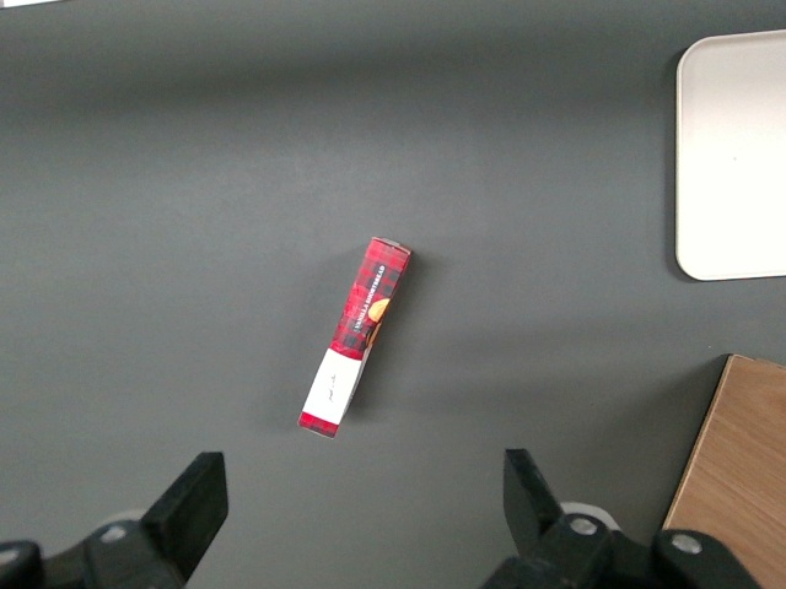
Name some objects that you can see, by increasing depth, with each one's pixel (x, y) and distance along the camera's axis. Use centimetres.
red plaid box: [385, 261], 47.4 cm
brown wooden box: [732, 488], 50.2 cm
white plastic tray: [731, 90], 51.5 cm

